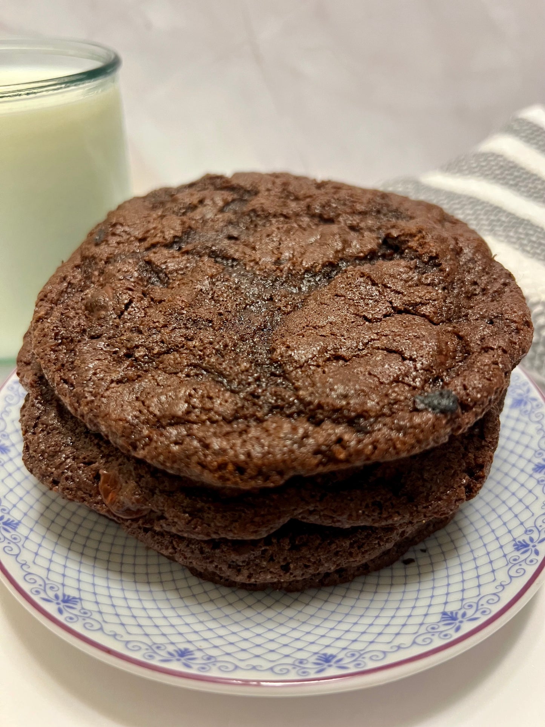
Q: Can you tell how far the top cookie seen at x=279, y=329 is from the camera? Answer in centimeters.
A: That's 19.9 centimetres.
Q: How far away does the surface at x=466, y=526 sit from the point where this was shot? Answer in centimeters.
A: It's 21.3 centimetres away.
Q: How much distance separates the camera from the surface at x=151, y=563? Answer in centimeters.
A: 20.6 centimetres or so.
Q: How far away does the surface at x=142, y=389 sit from the point where this was shot? Answer in centimeters.
A: 19.0 centimetres or so.
Q: What is the depth value of the surface at x=462, y=286? Answer in centimeters.
A: That's 21.2 centimetres.
